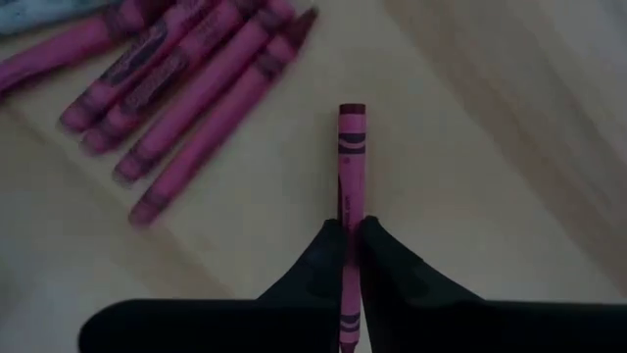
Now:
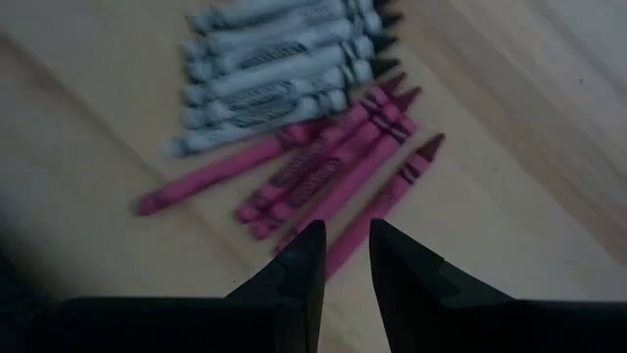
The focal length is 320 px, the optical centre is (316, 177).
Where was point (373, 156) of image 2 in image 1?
[232, 48]
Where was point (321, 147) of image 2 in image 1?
[164, 33]
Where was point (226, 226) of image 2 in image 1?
[64, 136]
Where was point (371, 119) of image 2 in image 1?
out of view
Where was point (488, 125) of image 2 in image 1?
[395, 10]
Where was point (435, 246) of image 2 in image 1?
[319, 172]
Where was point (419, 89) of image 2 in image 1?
out of view
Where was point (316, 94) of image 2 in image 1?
out of view
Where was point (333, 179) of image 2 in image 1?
[184, 80]
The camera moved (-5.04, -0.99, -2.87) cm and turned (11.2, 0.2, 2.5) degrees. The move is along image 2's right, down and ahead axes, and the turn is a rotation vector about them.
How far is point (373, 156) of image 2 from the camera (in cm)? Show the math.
Match in image 1: (232, 48)
Lens distortion: small
Corrected for the turn = (232, 48) rotated by (-11.2, -0.2, -2.5) degrees = (232, 120)
Parallax in x = 232 − 373 = -141 px
Pixels from centre = 232 − 316 = -84 px
Depth = (focal length × move right − pixels from centre × move ahead) ÷ parallax = (320 × (-5.04) − (-84) × (-2.87)) ÷ (-141) = (-1612.8 − 241.08) ÷ (-141) = -1853.88 ÷ (-141) = 13.1 cm
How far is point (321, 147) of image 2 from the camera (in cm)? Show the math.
Match in image 1: (164, 33)
Lens distortion: small
Corrected for the turn = (164, 33) rotated by (-11.2, -0.2, -2.5) degrees = (168, 109)
Parallax in x = 168 − 321 = -153 px
Pixels from centre = 168 − 316 = -148 px
Depth = (focal length × move right − pixels from centre × move ahead) ÷ parallax = (320 × (-5.04) − (-148) × (-2.87)) ÷ (-153) = (-1612.8 − 424.76) ÷ (-153) = -2037.56 ÷ (-153) = 13.3 cm
